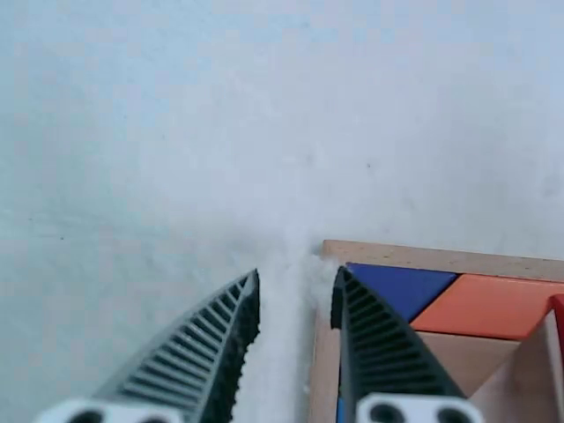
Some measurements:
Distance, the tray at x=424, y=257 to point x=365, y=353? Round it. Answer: 8 cm
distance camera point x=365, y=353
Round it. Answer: 9 cm
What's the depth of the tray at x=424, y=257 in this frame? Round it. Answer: 16 cm
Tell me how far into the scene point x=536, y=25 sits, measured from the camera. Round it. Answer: 19 cm
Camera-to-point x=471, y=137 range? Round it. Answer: 18 cm
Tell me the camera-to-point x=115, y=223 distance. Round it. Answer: 17 cm
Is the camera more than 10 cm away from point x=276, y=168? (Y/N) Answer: Y
